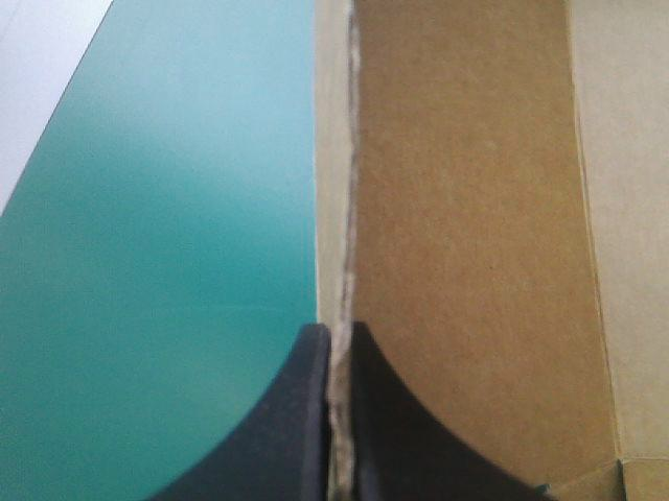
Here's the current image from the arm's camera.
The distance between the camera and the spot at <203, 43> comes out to 0.415 m.
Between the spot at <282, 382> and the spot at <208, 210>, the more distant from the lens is the spot at <208, 210>.
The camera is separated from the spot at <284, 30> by 0.375 m.
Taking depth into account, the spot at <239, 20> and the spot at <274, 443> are 0.381 m apart.
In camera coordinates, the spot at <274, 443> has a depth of 0.072 m.
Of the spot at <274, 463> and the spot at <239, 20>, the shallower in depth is the spot at <274, 463>.
